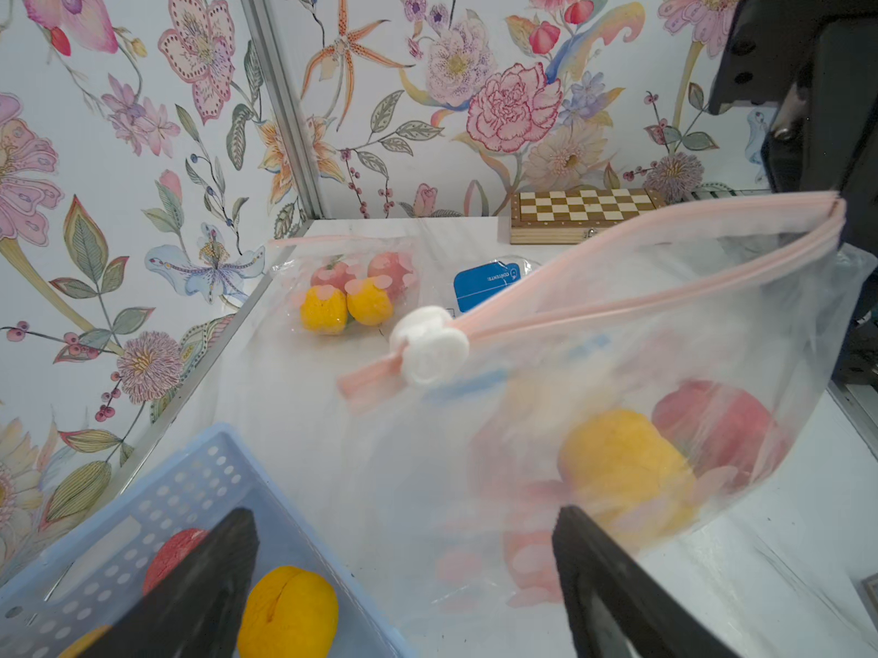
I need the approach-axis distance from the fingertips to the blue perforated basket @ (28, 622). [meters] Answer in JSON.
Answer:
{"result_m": 0.082}
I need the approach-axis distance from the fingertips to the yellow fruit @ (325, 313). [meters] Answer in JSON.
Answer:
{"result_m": 0.359}
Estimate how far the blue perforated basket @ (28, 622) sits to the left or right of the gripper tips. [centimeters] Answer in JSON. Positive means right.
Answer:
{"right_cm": -27.1}
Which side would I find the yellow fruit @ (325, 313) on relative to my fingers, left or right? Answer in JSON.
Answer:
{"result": "left"}
